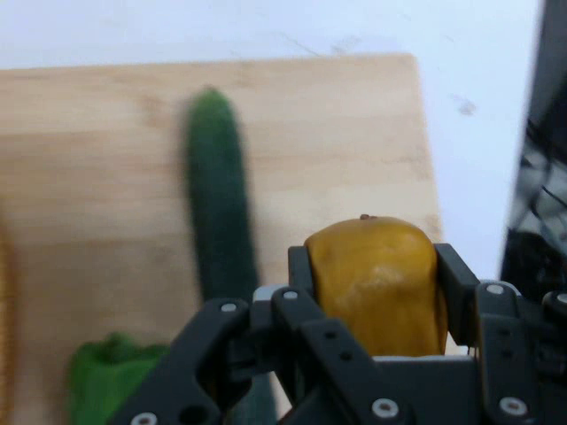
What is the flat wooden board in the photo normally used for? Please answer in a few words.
Cutting and preparing food
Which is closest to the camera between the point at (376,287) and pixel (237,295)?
the point at (376,287)
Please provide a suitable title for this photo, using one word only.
Grasping
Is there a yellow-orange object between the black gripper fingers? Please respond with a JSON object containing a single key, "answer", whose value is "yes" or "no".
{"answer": "yes"}
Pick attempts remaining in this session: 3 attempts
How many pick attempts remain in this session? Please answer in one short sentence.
There are 3 attempts remaining in this session.
